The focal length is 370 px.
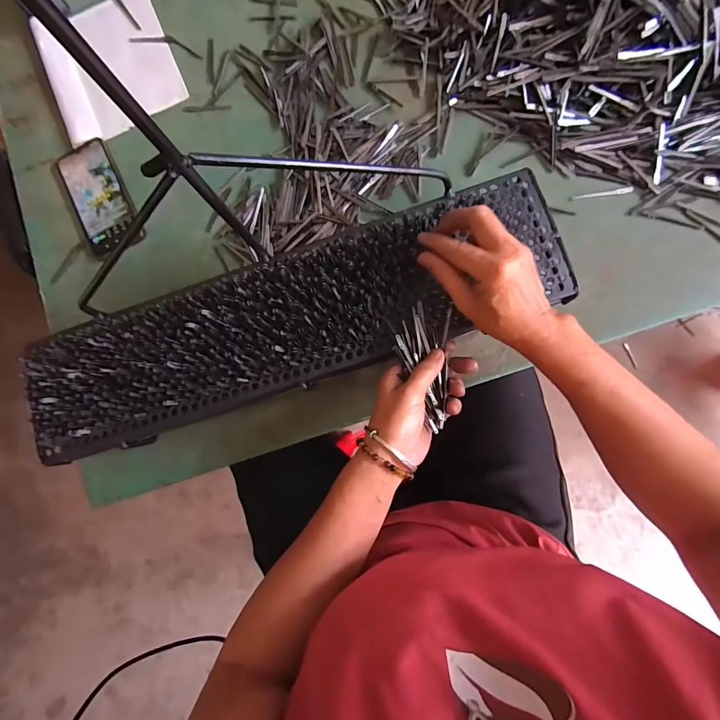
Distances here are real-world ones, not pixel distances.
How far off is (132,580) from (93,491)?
0.912 meters

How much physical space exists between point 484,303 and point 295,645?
30.4cm

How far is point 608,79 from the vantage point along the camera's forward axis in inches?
16.58

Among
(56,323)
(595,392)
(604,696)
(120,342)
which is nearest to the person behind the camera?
(604,696)

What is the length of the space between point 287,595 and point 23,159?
0.678m

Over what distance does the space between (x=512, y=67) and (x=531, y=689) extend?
1.901 feet

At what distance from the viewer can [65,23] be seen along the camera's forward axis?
16.0cm

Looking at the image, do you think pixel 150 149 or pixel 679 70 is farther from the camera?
pixel 150 149

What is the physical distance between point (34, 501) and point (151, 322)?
3.693 ft

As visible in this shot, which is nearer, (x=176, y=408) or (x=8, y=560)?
(x=176, y=408)

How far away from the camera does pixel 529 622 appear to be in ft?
0.727

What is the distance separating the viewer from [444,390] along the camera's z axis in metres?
0.351

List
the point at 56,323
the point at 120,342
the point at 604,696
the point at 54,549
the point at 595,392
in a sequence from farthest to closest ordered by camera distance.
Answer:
the point at 54,549 > the point at 56,323 > the point at 120,342 > the point at 595,392 > the point at 604,696

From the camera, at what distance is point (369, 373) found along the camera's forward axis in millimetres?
451

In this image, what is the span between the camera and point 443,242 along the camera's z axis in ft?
1.036

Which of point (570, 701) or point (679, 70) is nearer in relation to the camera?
point (570, 701)

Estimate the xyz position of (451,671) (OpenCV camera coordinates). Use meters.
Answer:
(0.053, 0.181, 0.212)

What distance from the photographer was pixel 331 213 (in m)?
0.465

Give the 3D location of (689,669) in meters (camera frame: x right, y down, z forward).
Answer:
(0.165, 0.155, 0.184)

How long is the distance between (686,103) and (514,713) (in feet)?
2.003

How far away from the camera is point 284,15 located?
19.79 inches

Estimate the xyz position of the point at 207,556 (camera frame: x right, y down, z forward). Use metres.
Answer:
(-0.434, 0.562, 1.046)

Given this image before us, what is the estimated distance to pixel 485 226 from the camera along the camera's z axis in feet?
0.977
